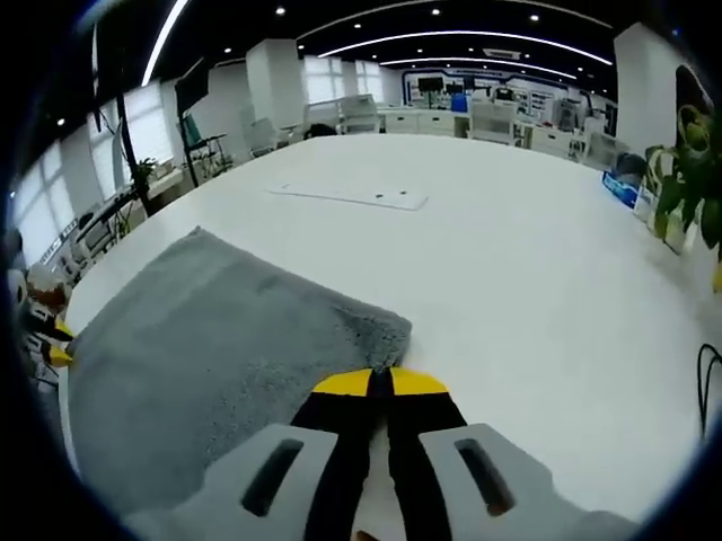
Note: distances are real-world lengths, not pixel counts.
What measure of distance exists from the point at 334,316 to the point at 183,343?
13.0 centimetres

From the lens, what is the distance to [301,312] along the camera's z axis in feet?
0.526

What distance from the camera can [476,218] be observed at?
0.830ft

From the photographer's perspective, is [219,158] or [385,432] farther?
[219,158]

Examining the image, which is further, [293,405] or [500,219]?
[500,219]

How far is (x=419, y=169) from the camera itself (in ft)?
1.350

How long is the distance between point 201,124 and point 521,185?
5.002 meters

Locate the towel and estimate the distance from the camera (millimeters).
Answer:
(213, 351), 134 millimeters

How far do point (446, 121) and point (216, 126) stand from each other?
4.094 m

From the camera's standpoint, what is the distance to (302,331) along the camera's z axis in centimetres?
14.6

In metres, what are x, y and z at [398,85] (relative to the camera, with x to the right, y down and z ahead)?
(0.741, -5.173, 5.523)

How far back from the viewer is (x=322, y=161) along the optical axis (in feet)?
1.752

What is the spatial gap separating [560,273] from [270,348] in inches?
9.53

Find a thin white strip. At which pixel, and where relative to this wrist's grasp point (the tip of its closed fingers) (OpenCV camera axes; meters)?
(351, 198), offset (-0.041, -0.144, 0.194)

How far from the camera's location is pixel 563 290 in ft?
0.504

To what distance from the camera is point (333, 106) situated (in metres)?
2.422

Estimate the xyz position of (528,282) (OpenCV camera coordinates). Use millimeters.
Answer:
(127, 16, 167)

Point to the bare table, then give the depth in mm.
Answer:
(508,259), 191 mm

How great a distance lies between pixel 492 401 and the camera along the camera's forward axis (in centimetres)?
10.2

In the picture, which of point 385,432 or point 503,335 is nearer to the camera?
point 385,432
